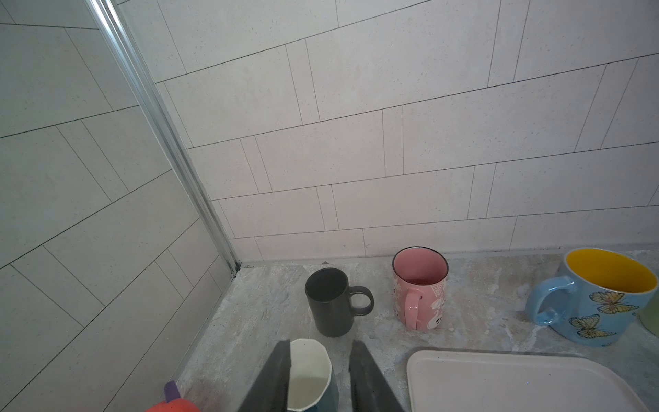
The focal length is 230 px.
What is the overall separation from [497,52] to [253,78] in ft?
1.41

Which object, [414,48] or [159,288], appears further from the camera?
[159,288]

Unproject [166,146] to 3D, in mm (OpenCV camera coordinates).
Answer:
(-332, -141, 498)

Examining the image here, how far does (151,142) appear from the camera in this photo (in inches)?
18.44

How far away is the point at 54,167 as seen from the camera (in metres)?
0.33

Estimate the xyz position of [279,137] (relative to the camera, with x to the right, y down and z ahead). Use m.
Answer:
(-0.092, -0.166, 0.517)

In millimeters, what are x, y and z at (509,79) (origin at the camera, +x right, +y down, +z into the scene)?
(317, -214, 385)

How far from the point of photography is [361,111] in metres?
0.46

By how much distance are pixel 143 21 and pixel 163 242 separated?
40.2cm

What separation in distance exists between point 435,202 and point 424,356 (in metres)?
0.30

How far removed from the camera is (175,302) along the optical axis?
49.3 cm

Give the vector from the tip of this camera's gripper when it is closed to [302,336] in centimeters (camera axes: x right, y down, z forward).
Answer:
(-3.4, 16.9, 35.5)

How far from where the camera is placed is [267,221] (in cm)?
63.5

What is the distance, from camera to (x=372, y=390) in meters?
0.07

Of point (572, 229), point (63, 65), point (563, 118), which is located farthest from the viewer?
point (572, 229)

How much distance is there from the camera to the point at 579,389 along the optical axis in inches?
11.99

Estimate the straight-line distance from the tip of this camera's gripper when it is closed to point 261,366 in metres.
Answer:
0.40

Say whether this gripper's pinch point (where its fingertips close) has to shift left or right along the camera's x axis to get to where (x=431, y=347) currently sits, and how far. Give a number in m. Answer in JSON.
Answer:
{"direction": "right", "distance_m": 0.186}

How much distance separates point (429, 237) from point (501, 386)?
0.30 metres

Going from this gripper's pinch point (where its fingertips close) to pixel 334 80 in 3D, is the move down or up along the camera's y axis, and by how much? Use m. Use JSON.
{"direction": "up", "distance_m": 0.293}

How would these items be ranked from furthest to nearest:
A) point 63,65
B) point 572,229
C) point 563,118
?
point 572,229 > point 563,118 > point 63,65

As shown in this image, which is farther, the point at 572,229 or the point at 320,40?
the point at 572,229

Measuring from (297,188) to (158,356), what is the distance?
43.0cm

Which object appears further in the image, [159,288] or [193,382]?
[159,288]

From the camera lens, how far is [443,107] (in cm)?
42.7

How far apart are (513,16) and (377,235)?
1.428 feet

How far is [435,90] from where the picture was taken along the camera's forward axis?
41.6 cm
